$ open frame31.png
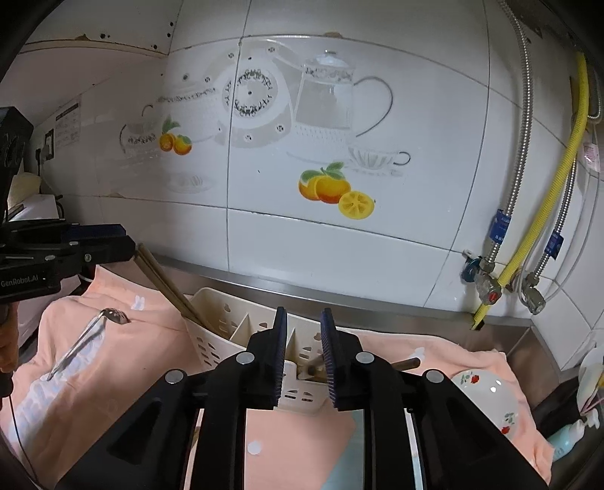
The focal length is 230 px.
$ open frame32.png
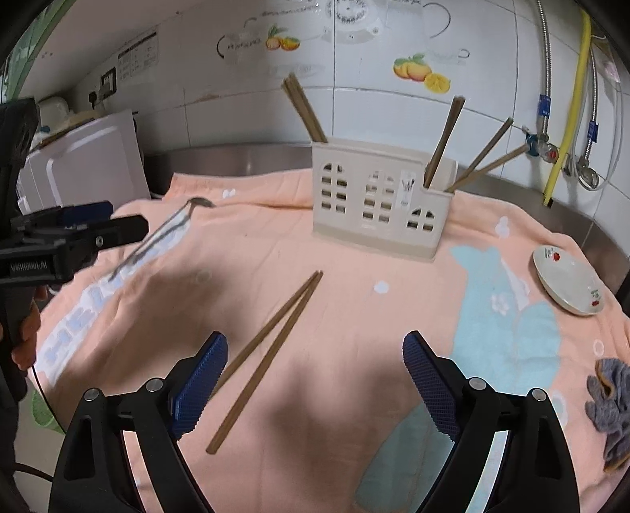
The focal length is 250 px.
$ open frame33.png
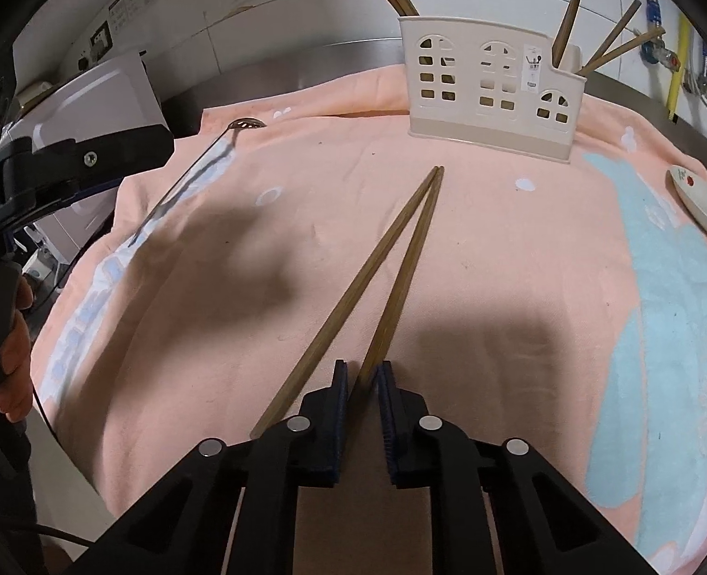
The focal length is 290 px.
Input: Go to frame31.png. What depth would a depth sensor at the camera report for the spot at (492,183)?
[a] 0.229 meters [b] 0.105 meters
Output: [a] 0.229 meters
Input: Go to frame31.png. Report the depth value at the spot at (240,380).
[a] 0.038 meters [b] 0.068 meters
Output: [b] 0.068 meters
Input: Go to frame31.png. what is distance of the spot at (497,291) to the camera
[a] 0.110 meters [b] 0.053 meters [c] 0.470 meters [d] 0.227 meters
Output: [d] 0.227 meters
